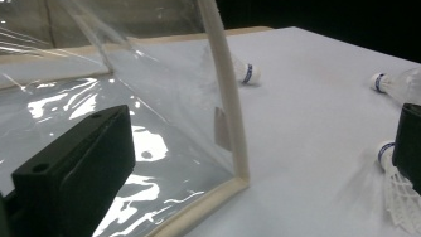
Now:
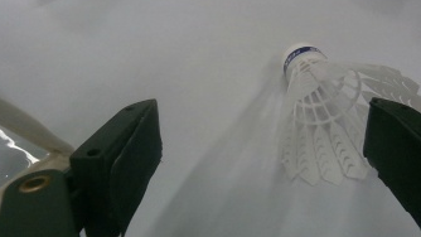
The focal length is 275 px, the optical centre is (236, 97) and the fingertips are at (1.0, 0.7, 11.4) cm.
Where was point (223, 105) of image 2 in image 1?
[336, 173]
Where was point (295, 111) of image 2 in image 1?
[390, 185]
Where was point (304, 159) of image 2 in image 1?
[401, 216]
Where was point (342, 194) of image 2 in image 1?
out of view
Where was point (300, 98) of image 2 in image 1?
[393, 177]
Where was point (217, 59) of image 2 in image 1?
[325, 145]
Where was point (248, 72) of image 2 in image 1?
[349, 156]
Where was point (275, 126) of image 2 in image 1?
[375, 193]
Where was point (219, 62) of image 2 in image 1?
[327, 147]
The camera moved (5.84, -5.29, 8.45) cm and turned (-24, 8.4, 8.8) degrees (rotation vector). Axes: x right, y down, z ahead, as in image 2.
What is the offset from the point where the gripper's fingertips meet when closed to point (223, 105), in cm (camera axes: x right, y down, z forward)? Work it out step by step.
Same point in image 1: (336, 173)
Lens distortion: small
With the camera's turn undone = (336, 173) rotated by (24, -8.4, -8.8) degrees = (292, 43)
Parallax in x = 292 - 223 = 69 px
Pixels from centre = 292 - 236 = 56 px
Depth = (focal length × move right - pixels from centre × move ahead) / parallax = (275 × 5.84 - 56 × 8.45) / 69 = (1606 - 473.2) / 69 = 1132.8 / 69 = 16.4 cm
Right of the camera = (x - centre x) × depth / focal length = (223 - 236) × 16.4 / 275 = -0.8 cm
Down from the camera = (y - centre y) × depth / focal length = (105 - 97) × 16.4 / 275 = 0.5 cm
Offset = (right, down, depth) - fingertips = (-0.8, 0.5, 16.4) - (1.0, 0.7, 11.4) = (-1.8, -0.2, 5.0) cm
Between the fingers? no
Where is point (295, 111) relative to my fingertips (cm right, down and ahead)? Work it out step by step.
Same point in image 1: (390, 185)
Lens distortion: small
With the camera's turn undone = (390, 185) rotated by (24, -8.4, -8.8) degrees = (339, 46)
Parallax in y = 46 - 111 = -65 px
Pixels from centre = 46 - 97 = -51 px
Depth = (focal length × move down - pixels from centre × move ahead) / parallax = (275 × (-5.29) - (-51) × 8.45) / (-65) = (-1454.75 - (-430.95)) / (-65) = -1023.8 / (-65) = 15.8 cm
Right of the camera = (x - centre x) × depth / focal length = (295 - 236) × 15.8 / 275 = 3.4 cm
Down from the camera = (y - centre y) × depth / focal length = (111 - 97) × 15.8 / 275 = 0.8 cm
Offset = (right, down, depth) - fingertips = (3.4, 0.8, 15.8) - (1.0, 0.7, 11.4) = (2.4, 0.1, 4.4) cm
Between the fingers? no
